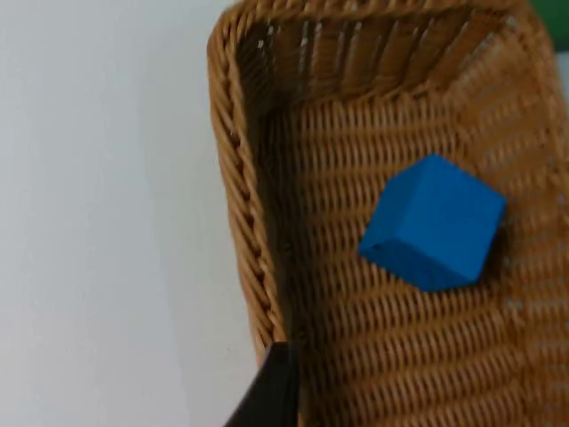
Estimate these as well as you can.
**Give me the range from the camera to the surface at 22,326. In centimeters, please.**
~28.0 centimeters

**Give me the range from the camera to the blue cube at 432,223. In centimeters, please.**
~28.1 centimeters

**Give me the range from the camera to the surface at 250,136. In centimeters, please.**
~29.0 centimeters

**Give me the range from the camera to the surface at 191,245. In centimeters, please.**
~31.0 centimeters

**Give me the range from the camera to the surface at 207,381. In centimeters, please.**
~29.9 centimeters

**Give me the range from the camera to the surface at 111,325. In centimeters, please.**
~29.1 centimeters

